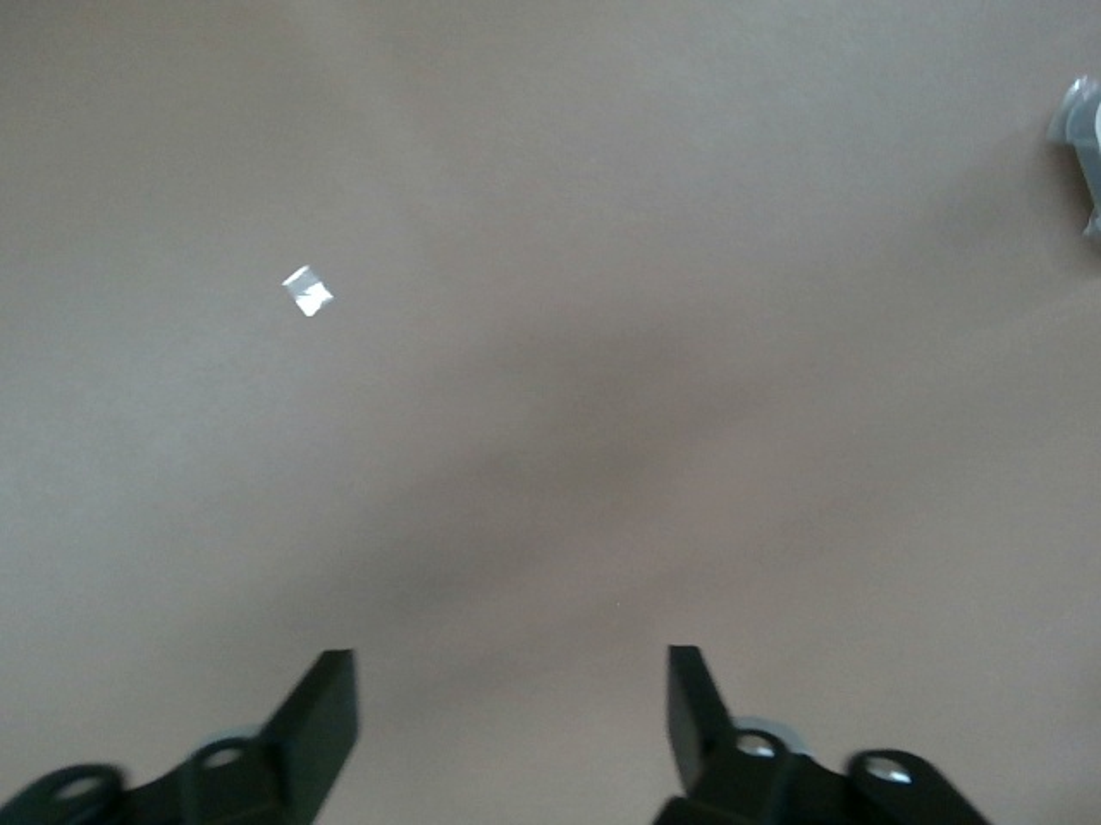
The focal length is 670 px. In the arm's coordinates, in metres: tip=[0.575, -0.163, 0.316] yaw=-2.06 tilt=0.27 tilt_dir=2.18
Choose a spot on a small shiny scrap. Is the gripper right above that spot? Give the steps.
Small shiny scrap: at (307, 293)
Going straight down, the gripper lands at: (596, 362)
Gap right in the image ~ -0.204 m
Gap up in the image ~ 0.049 m
Image right, in the arm's axes = (cos(yaw), sin(yaw)) = (cos(-2.06), sin(-2.06)) = (-0.470, -0.883)
Image up, in the arm's axes = (-sin(yaw), cos(yaw)) = (0.883, -0.470)
Move = gap right * image right + gap up * image up = -0.204 * (-0.470, -0.883) + 0.049 * (0.883, -0.470) = (0.139, 0.157) m
Goal = tip + move = (0.575, -0.163) + (0.139, 0.157) = (0.714, -0.006) m
Distance to move = sqrt(0.139**2 + 0.157**2) = 0.210 m
Lined up (within 0.02 m)? 0.210 >= 0.02, so no
